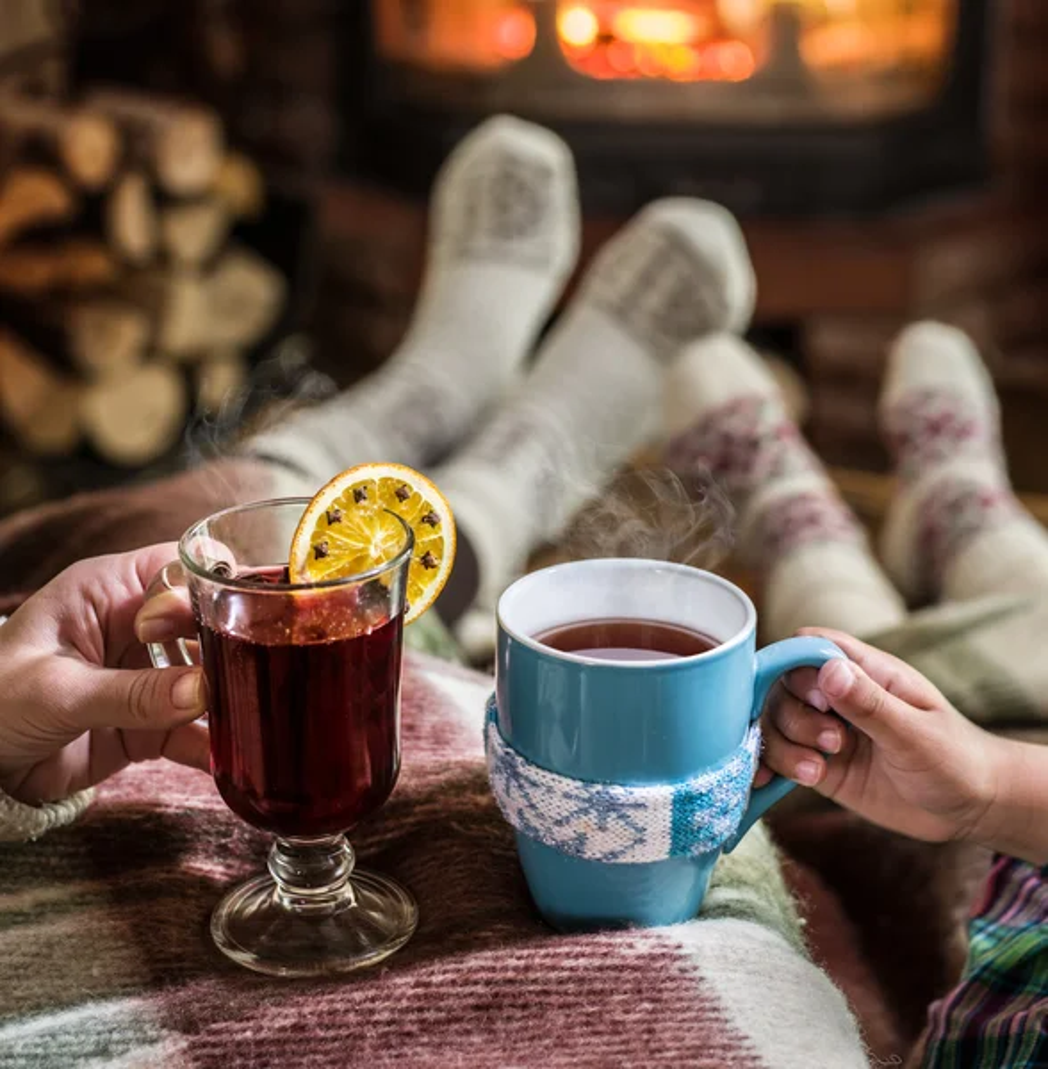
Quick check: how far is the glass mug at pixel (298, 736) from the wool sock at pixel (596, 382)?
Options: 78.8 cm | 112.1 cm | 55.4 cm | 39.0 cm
78.8 cm
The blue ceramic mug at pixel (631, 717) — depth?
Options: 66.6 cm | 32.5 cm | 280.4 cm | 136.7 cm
66.6 cm
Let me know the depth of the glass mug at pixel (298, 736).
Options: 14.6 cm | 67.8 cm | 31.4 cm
67.8 cm
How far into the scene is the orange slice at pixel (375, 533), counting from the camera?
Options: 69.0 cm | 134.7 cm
69.0 cm
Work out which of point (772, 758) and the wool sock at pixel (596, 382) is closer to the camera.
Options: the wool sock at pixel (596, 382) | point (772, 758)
point (772, 758)
